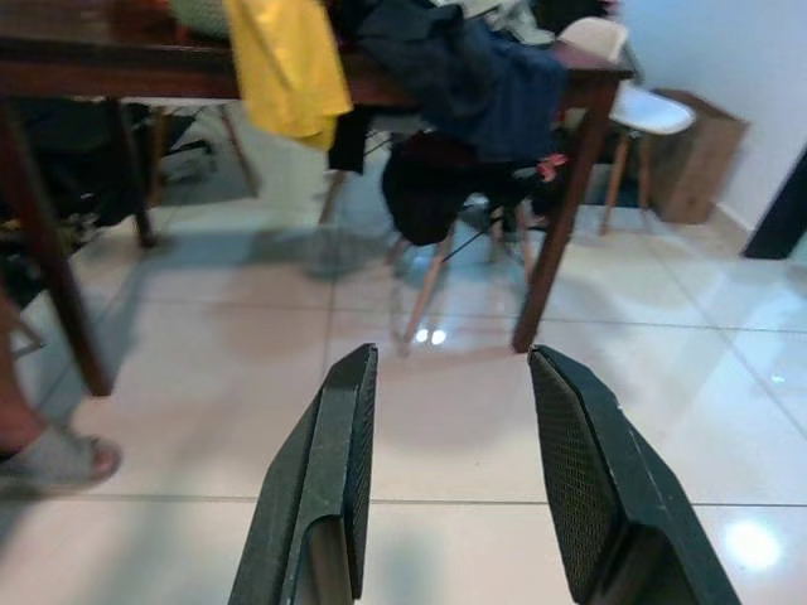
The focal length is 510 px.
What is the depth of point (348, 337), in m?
1.16
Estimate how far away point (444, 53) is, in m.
0.70
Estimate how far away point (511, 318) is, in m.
1.29
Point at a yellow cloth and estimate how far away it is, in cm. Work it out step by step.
Position in the image: (284, 57)
Edge pixels: (239, 82), (341, 63)
Apparent size = sqrt((341 - 239)^2 + (82 - 63)^2) = 104 px
True size: about 13.7 cm
Distance = focal length * true size / apparent size = 510 * 13.7 / 104 = 67.2 cm
